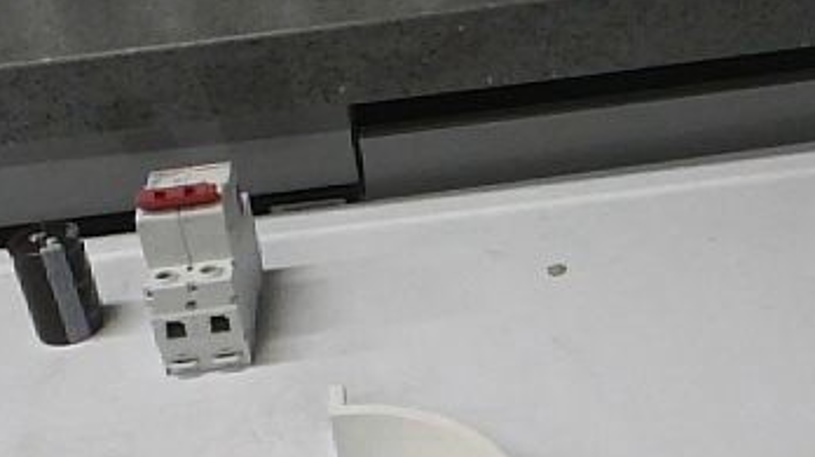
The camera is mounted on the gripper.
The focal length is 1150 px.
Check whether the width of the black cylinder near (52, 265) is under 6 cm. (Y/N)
Y
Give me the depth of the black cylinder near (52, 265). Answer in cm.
47.5 cm
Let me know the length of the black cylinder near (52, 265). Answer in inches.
2.0 in
